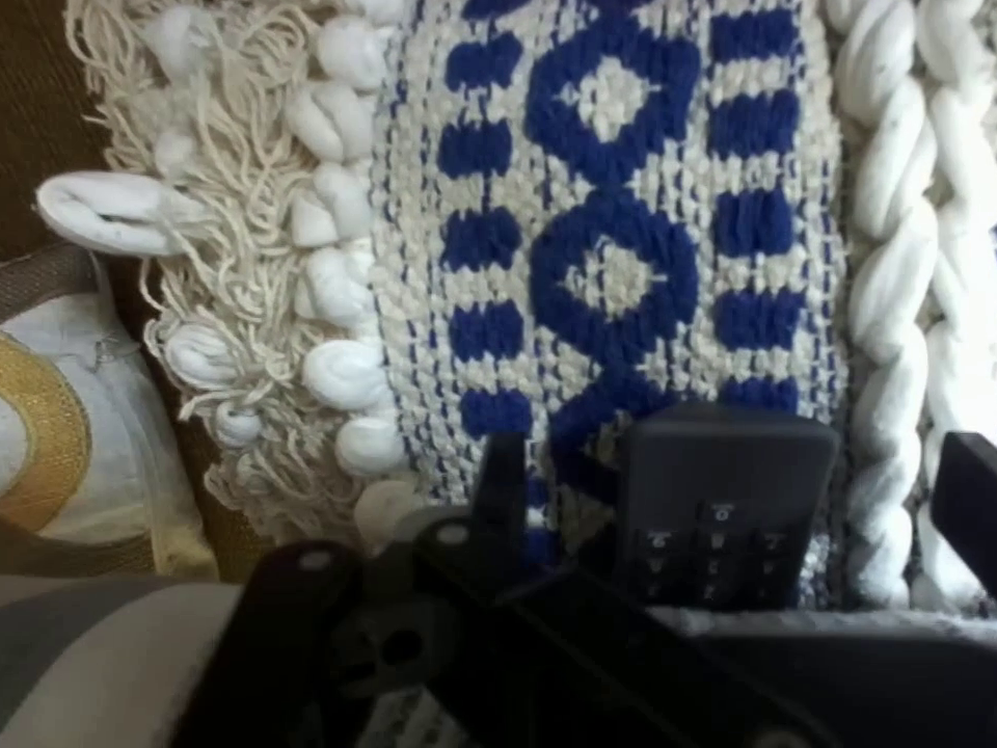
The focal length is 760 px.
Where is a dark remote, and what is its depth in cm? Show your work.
Position in the image: (728, 465)
Opposite edges: (619, 499), (813, 514)
Size in pixels = √((813 - 619)² + (514 - 499)²) = 195 px
Physical size ≈ 4.3 cm
Depth = focal length × physical size / size in pixels = 760 × 4.3 / 195 = 16.8 cm
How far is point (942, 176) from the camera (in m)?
0.16
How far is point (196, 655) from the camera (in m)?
0.13
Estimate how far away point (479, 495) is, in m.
0.13
